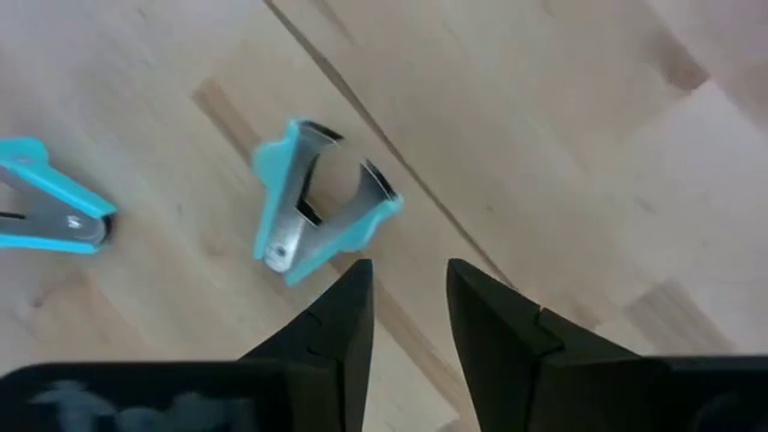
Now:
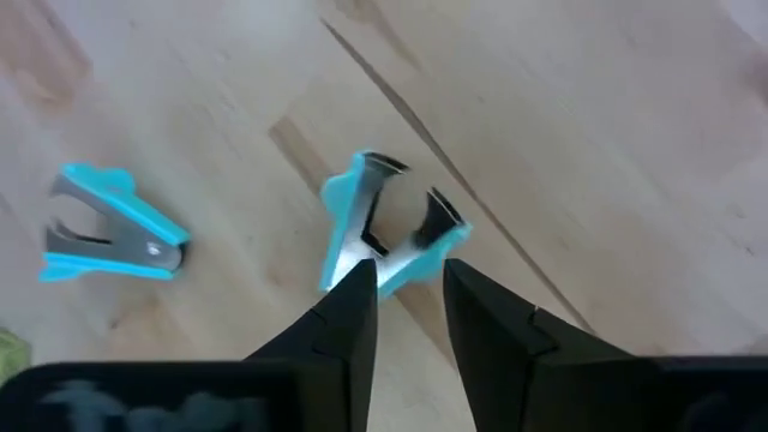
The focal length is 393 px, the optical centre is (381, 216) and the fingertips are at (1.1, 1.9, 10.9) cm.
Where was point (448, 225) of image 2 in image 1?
[380, 197]
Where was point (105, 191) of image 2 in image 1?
[16, 163]
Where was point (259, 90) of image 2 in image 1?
[182, 52]
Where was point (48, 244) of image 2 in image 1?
out of view
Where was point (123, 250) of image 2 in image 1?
[39, 224]
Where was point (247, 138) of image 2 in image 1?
[171, 103]
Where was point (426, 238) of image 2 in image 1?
[359, 209]
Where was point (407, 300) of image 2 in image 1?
[341, 267]
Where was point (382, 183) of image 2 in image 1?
[317, 152]
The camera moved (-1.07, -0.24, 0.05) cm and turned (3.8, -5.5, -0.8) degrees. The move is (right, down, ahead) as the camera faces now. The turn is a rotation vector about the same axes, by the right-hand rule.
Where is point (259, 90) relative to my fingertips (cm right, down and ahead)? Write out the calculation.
Match in image 1: (182, 52)
Lens distortion: small
Corrected for the turn = (182, 52) rotated by (-3.8, 5.5, 0.8) degrees = (233, 86)
Disparity in x = 233 - 259 = -26 px
Pixels from centre = 233 - 381 = -148 px
Depth = (focal length * move right - pixels from centre * move ahead) / disparity = (393 * (-1.07) - (-148) * 0.05) / (-26) = (-420.51 - (-7.4)) / (-26) = -413.11 / (-26) = 15.9 cm
Right of the camera = (x - centre x) * depth / focal length = (259 - 381) * 15.9 / 393 = -4.9 cm
Down from the camera = (y - centre y) * depth / focal length = (90 - 216) * 15.9 / 393 = -5.1 cm
From the fingertips = (right, down, depth) - fingertips = (-4.9, -5.1, 15.9) - (1.1, 1.9, 10.9) = (-6.0, -7.0, 5.0) cm
Would the fingertips close on that exact spot? no
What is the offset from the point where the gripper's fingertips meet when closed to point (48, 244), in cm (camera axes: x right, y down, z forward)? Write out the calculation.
Match in image 1: out of view, so can't triangulate
Estimated depth ≈ 15.6 cm
Right of the camera ≈ -13.4 cm
Down from the camera ≈ 1.1 cm
From the fingertips = (right, down, depth) - fingertips = (-13.4, 1.1, 15.6) - (1.1, 1.9, 10.9) = (-14.5, -0.8, 4.7) cm
Would the fingertips close on that exact spot? no
